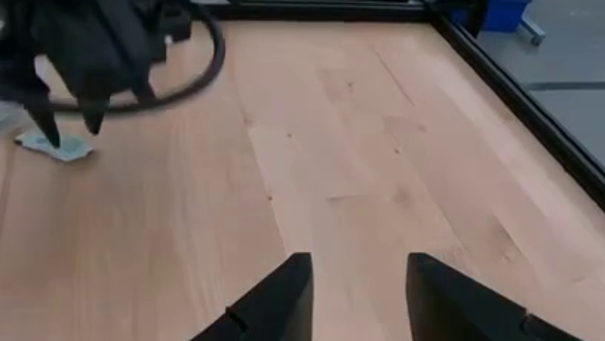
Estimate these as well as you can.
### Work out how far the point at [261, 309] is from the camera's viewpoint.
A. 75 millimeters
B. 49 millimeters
A

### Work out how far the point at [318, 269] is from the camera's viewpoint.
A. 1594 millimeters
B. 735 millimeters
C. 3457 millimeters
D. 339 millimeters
D

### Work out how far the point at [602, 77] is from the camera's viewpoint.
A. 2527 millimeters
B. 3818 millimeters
A

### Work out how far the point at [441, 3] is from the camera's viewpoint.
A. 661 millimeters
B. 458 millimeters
A

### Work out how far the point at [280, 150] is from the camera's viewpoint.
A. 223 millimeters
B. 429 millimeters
B

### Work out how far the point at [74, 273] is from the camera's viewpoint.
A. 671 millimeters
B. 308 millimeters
B

